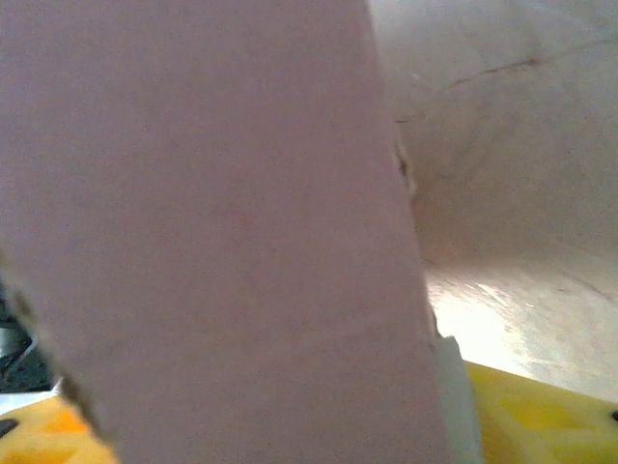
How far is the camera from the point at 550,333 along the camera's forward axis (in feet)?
0.299

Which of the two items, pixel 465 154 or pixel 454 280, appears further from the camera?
pixel 454 280

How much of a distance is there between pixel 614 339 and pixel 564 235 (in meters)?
0.023

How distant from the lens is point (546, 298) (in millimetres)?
89

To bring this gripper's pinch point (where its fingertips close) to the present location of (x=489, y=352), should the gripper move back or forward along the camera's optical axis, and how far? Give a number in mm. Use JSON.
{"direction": "forward", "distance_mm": 25}

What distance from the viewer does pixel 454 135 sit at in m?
0.096

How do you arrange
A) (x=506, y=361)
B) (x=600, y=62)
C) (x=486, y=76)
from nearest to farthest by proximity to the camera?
(x=600, y=62) → (x=486, y=76) → (x=506, y=361)

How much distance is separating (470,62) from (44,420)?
0.108 m

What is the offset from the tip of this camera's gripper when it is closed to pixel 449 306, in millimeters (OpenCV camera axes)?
(48, -10, 36)

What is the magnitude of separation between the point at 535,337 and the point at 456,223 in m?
0.036

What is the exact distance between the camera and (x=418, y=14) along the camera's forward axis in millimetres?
92

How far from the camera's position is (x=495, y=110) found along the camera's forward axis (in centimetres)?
8.2

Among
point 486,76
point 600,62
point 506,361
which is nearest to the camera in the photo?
point 600,62

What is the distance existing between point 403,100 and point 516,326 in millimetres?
70

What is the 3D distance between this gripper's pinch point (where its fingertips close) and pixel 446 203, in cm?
6.1

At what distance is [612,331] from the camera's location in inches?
2.99

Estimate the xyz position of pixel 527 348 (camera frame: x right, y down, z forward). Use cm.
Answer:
(6.0, 3.1, 10.1)

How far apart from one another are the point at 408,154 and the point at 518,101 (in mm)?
43

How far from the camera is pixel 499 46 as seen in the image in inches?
2.96

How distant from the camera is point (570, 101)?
6.7cm

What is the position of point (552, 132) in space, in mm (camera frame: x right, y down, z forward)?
(48, -19, 72)

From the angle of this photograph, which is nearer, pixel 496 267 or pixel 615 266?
pixel 615 266

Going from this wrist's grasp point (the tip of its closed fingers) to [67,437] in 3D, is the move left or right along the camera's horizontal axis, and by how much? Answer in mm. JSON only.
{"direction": "left", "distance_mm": 39}

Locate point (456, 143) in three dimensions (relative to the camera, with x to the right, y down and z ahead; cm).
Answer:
(3.9, -2.3, 9.7)

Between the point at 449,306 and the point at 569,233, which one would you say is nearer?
the point at 569,233

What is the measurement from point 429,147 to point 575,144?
4.2cm

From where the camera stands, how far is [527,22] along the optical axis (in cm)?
6.8
